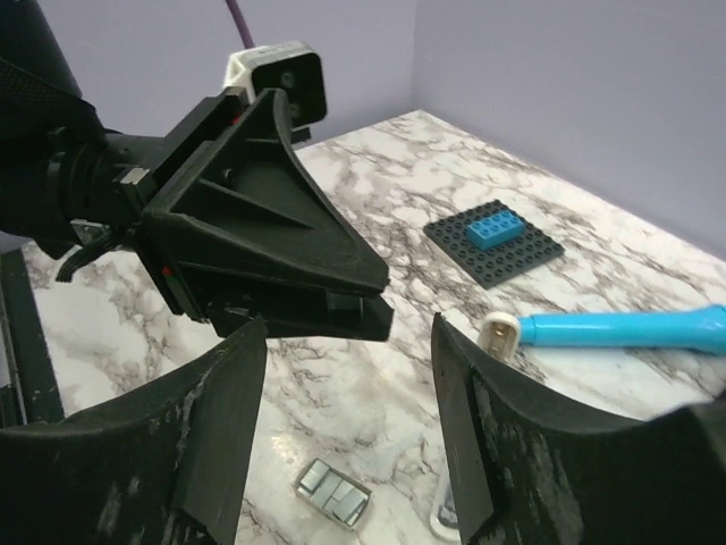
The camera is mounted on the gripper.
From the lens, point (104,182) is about 191 mm away.
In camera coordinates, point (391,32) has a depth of 797 mm.
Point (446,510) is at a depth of 340 mm.
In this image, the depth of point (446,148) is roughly 767 mm.
